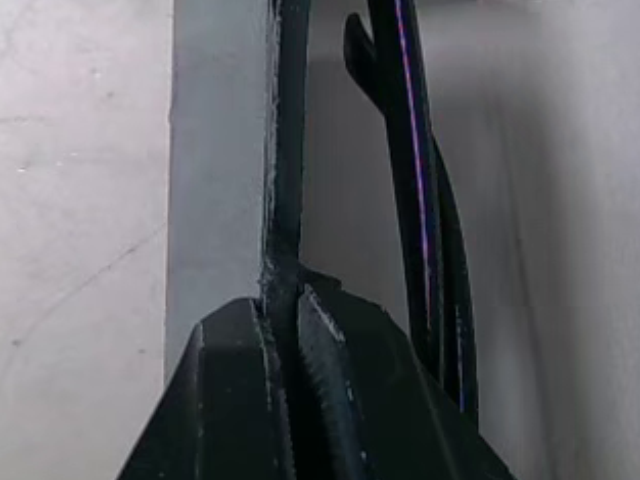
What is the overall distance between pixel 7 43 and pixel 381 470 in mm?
142

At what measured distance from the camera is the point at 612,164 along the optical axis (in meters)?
0.150

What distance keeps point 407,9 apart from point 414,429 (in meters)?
0.062

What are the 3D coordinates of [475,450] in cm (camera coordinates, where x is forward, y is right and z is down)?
(6.9, 1.3, 1.7)

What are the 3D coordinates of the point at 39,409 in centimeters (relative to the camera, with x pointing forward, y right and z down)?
(13.8, -4.9, 3.0)

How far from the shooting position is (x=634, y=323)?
13.8 cm

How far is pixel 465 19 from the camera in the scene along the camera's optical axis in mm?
160

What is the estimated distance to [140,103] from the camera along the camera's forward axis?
16.2 centimetres

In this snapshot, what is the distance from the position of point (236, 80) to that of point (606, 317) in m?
0.071

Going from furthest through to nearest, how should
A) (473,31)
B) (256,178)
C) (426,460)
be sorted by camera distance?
(473,31) → (256,178) → (426,460)

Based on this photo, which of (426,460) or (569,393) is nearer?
(426,460)

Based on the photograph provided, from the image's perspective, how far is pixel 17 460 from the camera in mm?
134

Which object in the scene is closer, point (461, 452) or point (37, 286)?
point (461, 452)

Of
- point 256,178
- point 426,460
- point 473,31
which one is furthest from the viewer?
point 473,31

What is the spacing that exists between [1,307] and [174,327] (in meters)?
0.050

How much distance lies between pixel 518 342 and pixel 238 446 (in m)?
0.081

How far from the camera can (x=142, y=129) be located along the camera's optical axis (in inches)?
6.29

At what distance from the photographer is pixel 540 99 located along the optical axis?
154mm

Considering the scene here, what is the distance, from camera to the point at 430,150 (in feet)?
0.345

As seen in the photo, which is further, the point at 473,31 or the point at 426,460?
the point at 473,31

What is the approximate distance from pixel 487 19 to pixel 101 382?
0.098 metres

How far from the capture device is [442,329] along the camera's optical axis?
95 mm

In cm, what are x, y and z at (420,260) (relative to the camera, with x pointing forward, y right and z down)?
(10.0, 1.2, 0.2)
